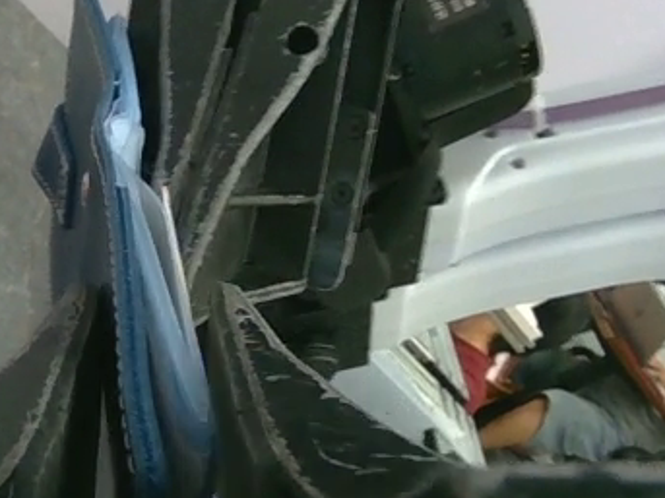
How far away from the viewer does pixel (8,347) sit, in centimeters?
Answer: 39.7 cm.
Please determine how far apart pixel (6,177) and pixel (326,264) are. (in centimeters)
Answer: 30.1 cm.
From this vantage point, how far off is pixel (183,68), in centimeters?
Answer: 18.8 cm.
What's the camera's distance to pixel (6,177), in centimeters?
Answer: 46.3 cm.
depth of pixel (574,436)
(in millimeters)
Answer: 3136 mm.
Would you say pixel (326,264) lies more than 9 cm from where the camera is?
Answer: Yes.
